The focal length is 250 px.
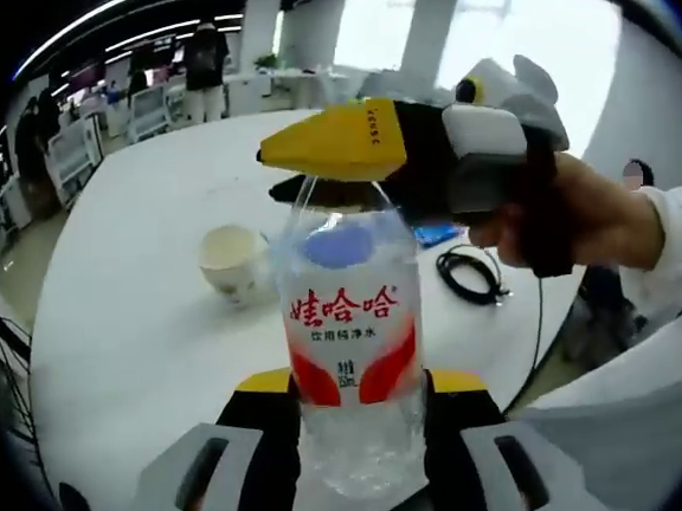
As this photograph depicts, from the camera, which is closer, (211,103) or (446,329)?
(446,329)

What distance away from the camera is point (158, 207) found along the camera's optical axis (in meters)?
0.407

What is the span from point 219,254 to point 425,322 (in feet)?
0.842

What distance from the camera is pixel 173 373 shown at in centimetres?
21.1

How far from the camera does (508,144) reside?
0.069 metres

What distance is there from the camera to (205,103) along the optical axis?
77.51 inches

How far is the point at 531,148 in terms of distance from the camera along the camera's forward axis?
80mm

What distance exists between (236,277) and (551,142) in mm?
273

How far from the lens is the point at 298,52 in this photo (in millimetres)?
3976

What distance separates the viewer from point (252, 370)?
0.766 feet

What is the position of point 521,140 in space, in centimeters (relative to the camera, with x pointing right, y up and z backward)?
(6.6, 4.4, -6.8)

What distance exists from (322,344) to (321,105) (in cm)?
349.5

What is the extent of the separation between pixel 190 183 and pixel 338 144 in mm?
539

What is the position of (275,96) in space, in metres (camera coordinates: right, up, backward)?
(-1.144, 2.711, -3.566)

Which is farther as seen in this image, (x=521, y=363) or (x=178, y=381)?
(x=521, y=363)

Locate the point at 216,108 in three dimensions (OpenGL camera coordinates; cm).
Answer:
(-133.0, 155.6, -208.3)

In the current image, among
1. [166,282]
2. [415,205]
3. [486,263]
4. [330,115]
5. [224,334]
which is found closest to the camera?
[330,115]

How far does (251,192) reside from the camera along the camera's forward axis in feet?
1.528

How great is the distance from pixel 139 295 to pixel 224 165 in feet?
1.277

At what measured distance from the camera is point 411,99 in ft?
6.137

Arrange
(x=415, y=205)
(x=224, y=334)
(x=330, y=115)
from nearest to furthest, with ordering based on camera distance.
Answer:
(x=330, y=115) < (x=415, y=205) < (x=224, y=334)

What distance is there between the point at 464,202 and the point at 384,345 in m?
0.068

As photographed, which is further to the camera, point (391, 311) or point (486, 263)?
point (486, 263)
